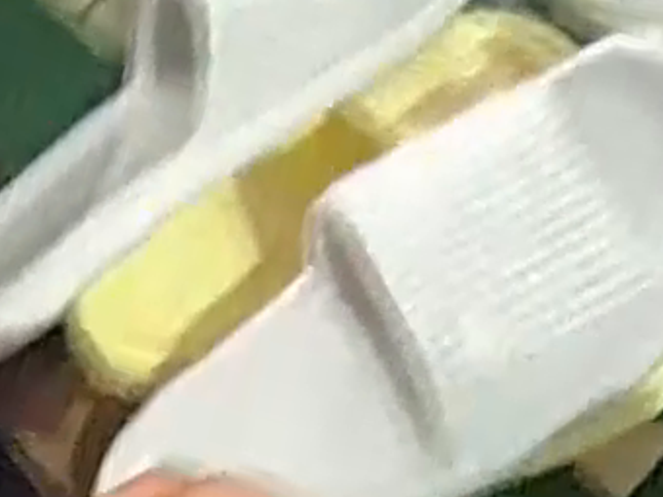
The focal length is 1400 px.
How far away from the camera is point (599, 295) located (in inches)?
19.83

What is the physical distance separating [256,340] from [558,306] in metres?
0.123

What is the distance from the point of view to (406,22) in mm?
559

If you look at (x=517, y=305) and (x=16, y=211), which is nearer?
(x=517, y=305)

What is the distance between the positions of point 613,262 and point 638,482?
0.130 m

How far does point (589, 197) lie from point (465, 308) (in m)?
0.060

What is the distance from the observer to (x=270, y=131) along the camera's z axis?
0.565 metres

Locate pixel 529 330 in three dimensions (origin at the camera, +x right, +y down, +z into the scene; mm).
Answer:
(70, 29, 498)

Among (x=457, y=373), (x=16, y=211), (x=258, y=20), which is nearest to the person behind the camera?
(x=457, y=373)

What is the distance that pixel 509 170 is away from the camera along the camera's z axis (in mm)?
497

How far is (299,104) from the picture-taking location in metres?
0.563

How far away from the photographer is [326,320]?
1.796 feet

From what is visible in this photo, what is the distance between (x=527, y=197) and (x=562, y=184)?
14 mm

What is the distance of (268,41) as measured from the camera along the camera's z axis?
21.52 inches

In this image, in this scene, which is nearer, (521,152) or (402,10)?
(521,152)

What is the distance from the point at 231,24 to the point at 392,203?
0.104 m

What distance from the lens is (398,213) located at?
495mm

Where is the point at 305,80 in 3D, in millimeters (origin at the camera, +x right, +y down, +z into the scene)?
(-10, -67, 557)

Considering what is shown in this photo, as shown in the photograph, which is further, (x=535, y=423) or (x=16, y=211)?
(x=16, y=211)

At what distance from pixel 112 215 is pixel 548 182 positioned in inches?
7.12

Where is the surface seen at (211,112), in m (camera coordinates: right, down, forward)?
(-0.047, -0.054, 0.554)

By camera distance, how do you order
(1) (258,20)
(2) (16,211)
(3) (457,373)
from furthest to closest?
(2) (16,211), (1) (258,20), (3) (457,373)

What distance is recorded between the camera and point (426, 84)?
23.61 inches
